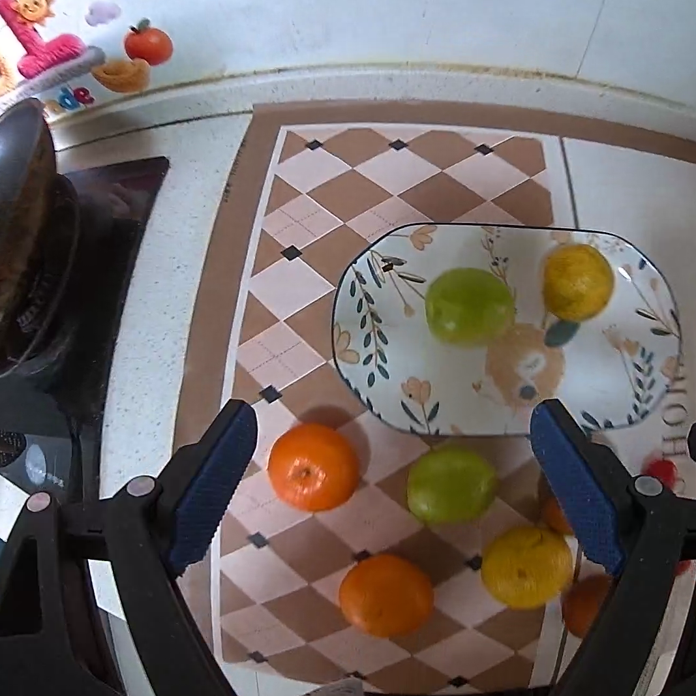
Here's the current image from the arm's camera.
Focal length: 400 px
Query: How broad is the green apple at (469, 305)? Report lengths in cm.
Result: About 6.0 cm.
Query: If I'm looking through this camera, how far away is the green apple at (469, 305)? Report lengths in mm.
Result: Depth: 248 mm.
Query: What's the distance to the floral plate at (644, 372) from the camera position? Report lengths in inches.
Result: Looks like 10.6 in.
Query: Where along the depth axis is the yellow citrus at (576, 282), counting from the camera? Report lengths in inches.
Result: 9.9 in, roughly.
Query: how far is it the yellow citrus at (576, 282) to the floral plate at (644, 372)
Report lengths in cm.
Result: Just about 10.5 cm.
